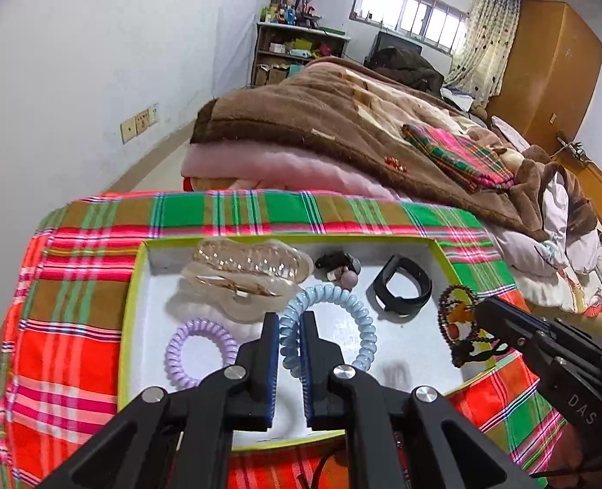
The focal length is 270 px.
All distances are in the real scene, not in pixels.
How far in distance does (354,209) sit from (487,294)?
0.199m

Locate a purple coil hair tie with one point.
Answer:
(196,354)

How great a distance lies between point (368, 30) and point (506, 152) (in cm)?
188.5

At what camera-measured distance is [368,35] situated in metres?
1.816

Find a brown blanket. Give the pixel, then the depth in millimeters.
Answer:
(335,125), 462 millimeters

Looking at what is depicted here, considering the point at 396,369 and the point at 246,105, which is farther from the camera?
the point at 246,105

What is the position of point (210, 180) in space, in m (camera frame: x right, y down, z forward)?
(-0.156, -0.113, 0.439)

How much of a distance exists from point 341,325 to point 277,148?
0.294 m

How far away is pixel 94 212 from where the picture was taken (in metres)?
0.226

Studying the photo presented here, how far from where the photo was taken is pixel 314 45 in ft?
5.795

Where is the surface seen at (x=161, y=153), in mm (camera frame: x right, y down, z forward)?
(-672, -448, 1119)

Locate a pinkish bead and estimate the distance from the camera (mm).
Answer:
(349, 280), 224 mm

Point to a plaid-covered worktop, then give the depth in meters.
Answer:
(74, 300), 0.159 meters

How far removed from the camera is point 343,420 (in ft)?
0.214

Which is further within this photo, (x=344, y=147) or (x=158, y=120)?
(x=158, y=120)

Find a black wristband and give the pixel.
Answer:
(403, 291)

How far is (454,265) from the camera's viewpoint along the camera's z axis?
0.937 ft

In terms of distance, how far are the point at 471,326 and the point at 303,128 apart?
1.228 ft

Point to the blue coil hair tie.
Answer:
(362,313)

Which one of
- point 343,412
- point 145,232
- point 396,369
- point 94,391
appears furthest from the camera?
point 145,232

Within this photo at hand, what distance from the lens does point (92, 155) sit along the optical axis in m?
0.690

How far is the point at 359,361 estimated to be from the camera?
0.126 meters

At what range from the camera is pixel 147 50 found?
0.725m
